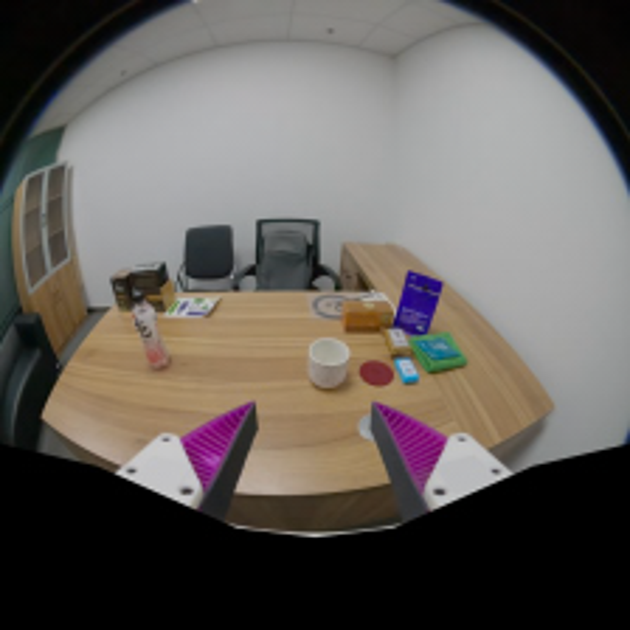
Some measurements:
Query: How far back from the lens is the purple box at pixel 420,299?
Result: 0.72 m.
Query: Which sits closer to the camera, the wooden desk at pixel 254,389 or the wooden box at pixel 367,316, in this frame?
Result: The wooden desk.
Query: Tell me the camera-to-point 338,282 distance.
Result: 1.43 m.
